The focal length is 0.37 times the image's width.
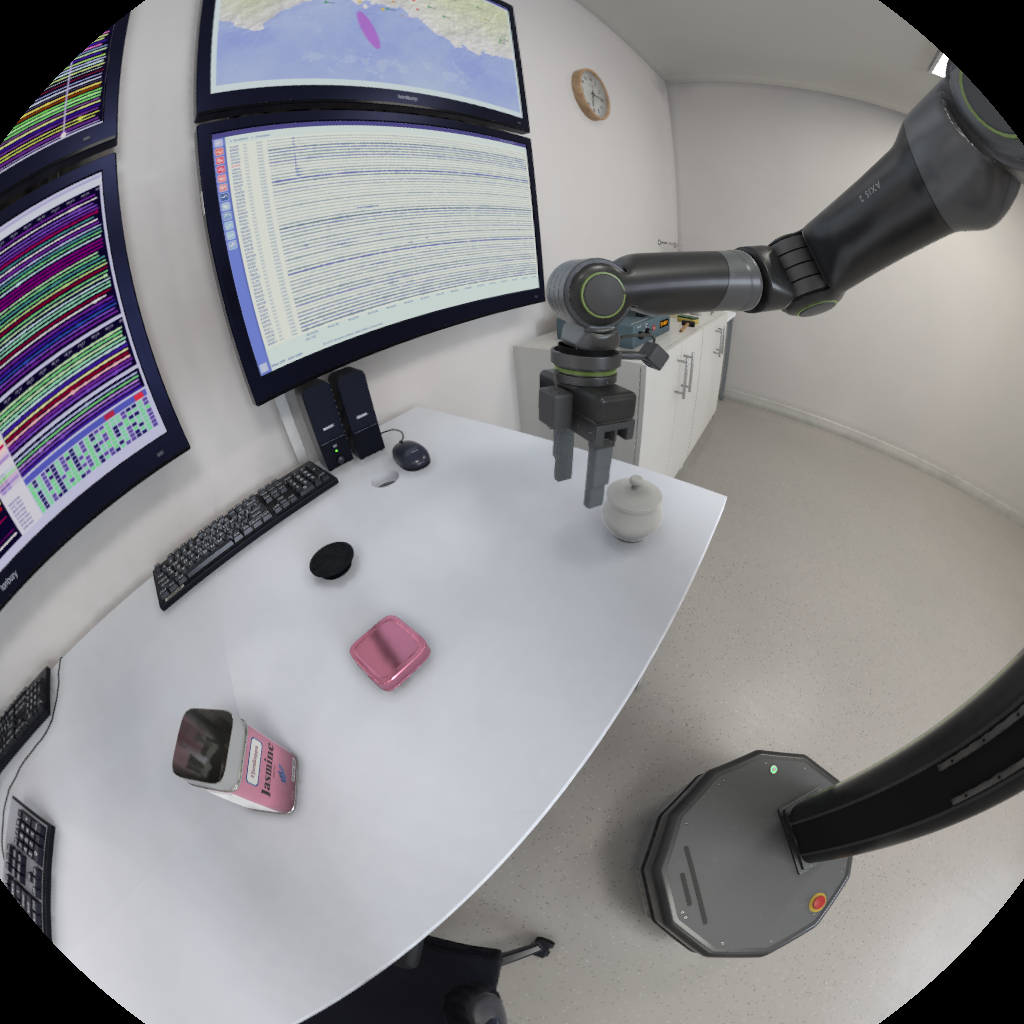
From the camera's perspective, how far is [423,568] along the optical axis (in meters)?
0.521

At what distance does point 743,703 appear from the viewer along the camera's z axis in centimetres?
94.0

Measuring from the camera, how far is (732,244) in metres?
1.977

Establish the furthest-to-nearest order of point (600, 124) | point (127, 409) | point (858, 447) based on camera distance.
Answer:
point (858, 447) > point (600, 124) > point (127, 409)

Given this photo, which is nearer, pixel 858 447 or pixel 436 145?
pixel 436 145

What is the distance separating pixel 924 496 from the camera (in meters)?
1.517

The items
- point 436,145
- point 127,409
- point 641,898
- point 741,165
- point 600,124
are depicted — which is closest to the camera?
point 127,409

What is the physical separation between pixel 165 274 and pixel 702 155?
3226 mm

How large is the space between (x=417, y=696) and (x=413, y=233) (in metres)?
0.935

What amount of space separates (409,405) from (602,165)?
155.8 cm

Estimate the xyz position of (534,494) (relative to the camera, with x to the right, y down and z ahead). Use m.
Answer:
(0.038, -0.029, 0.634)

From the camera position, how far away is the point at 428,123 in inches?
22.20

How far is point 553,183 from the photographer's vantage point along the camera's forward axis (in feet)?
3.561

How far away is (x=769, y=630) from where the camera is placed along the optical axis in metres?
1.125

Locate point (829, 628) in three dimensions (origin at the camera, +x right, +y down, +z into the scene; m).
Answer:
(1.231, 0.452, 1.061)

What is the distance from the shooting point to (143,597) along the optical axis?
1.629 ft

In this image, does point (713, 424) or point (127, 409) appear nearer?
point (127, 409)

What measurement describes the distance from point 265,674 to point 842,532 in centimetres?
226.8

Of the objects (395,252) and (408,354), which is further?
(408,354)

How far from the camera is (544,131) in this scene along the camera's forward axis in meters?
0.924

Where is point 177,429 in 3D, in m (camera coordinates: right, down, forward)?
(-0.600, -0.148, 0.483)

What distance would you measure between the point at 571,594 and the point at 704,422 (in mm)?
2072

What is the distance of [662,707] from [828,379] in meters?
2.725
